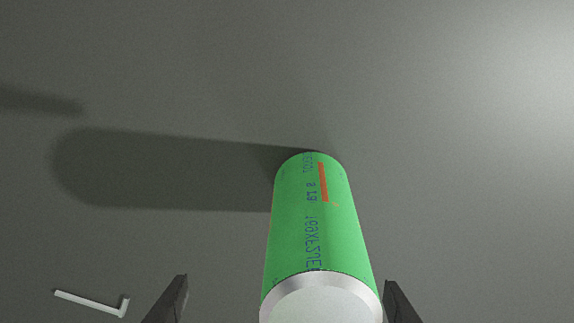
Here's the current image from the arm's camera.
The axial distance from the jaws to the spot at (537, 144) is 0.15 m.
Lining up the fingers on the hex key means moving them 0.17 m to the left and 0.15 m down.
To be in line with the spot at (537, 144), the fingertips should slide 0.17 m to the right.
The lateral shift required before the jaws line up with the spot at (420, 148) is 0.09 m to the right.
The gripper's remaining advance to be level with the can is 0.03 m.
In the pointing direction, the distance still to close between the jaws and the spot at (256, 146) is 0.15 m.
